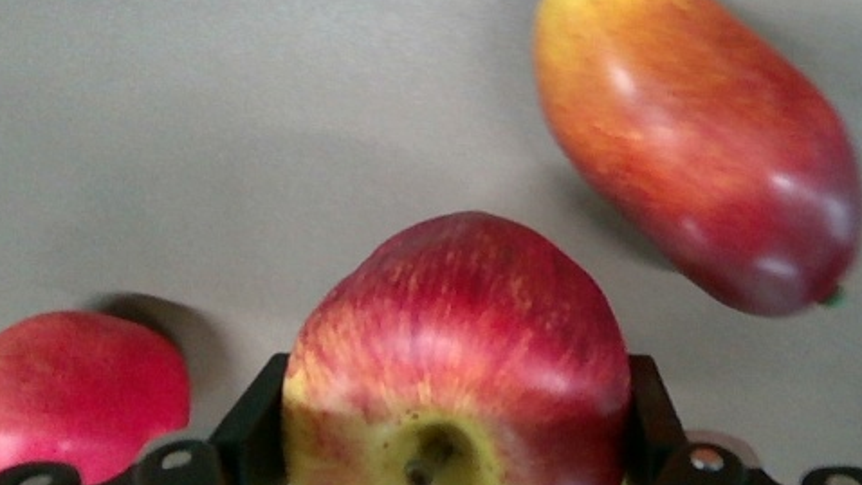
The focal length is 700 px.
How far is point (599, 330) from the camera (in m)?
0.133
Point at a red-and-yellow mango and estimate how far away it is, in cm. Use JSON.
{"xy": [698, 123], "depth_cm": 17.8}
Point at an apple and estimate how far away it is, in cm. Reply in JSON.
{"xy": [457, 393], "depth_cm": 12.3}
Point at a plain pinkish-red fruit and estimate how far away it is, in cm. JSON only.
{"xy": [53, 404], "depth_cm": 21.8}
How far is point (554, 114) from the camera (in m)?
0.201
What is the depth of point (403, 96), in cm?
24.5
